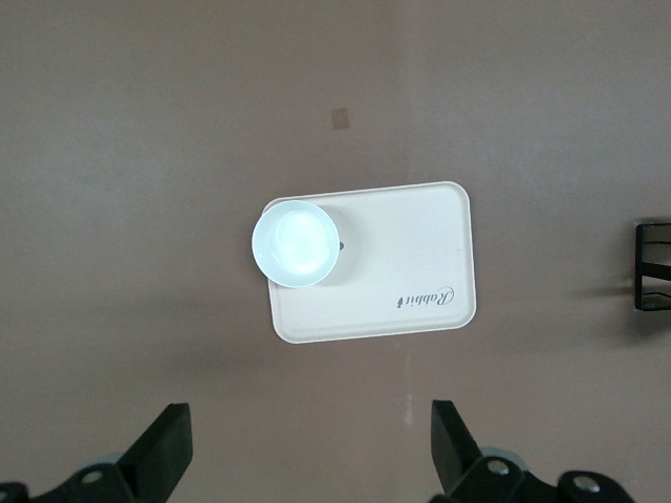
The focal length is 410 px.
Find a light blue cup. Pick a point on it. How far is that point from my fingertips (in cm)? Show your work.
Where the fingertips would meet: pixel (313, 409), depth ≈ 16.4 cm
Light blue cup: pixel (295, 238), depth ≈ 58.6 cm
Ahead = object depth − fingertip depth = 58.6 − 16.4 = 42.2 cm
Right of the fingertips ≈ -5.2 cm
Down from the fingertips ≈ -8.8 cm
Straight-line distance = √(ahead² + right² + down²) = √(42.2² + (-5.2)² + (-8.8)²) = 43.4 cm
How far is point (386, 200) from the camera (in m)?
0.596
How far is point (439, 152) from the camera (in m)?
0.589
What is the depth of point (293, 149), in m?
0.592
